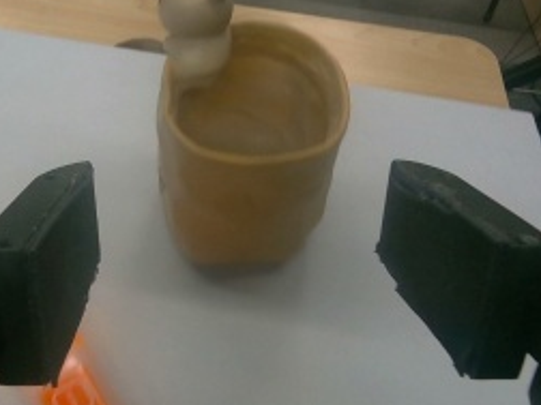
> Please tell me the depth of the spot at pixel (404, 50) as seen from the camera. A rough figure will do. Say it as you would aloud.
Thirty-six centimetres
> Work out which of the spot at pixel (278, 39) and the spot at pixel (430, 148) is closer to the camera.
The spot at pixel (278, 39)
> Camera-to-spot at pixel (95, 106) range? A rough figure will do. Say it as you would aloud.
Twenty-six centimetres
> Along the viewing direction, how far away is the spot at pixel (383, 118)? A rough figure will do. Say it as you would aloud.
Twenty-eight centimetres
> If I'm looking through this camera, how far away is the spot at pixel (314, 67)? A rough figure will do. Say it as you would aloud.
Nineteen centimetres
> What depth would a depth sensor at the camera report for the spot at pixel (473, 140)? A rough figure will do. Say it as you would aloud.
Twenty-eight centimetres
> distance from the spot at pixel (404, 50) to the spot at pixel (383, 118)? A rough figure will do. Say it as you would aloud.
Eleven centimetres
